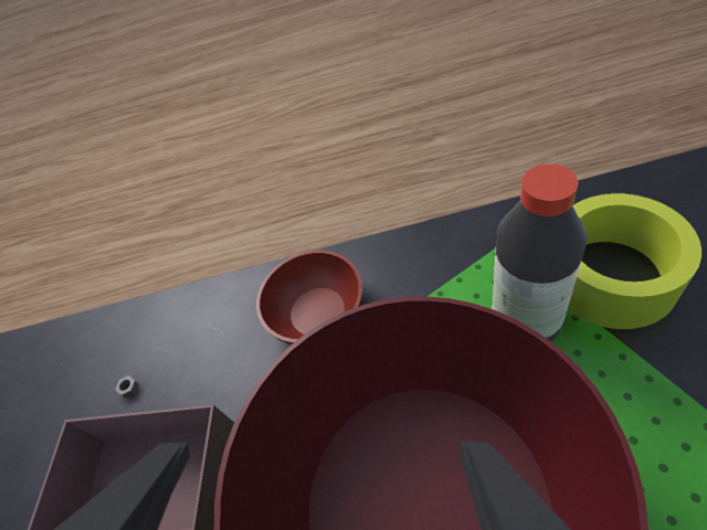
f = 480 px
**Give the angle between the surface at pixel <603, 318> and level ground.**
around 90°

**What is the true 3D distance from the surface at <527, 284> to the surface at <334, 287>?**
around 19 cm

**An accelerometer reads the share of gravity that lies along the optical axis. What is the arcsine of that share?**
around 52°

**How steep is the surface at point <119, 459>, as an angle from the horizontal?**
around 0°

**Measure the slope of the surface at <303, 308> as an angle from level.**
around 0°

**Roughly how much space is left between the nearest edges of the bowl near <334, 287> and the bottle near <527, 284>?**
around 11 cm

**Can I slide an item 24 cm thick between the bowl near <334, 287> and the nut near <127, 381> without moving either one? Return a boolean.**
false

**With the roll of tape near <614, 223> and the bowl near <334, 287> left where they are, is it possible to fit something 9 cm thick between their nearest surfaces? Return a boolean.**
true

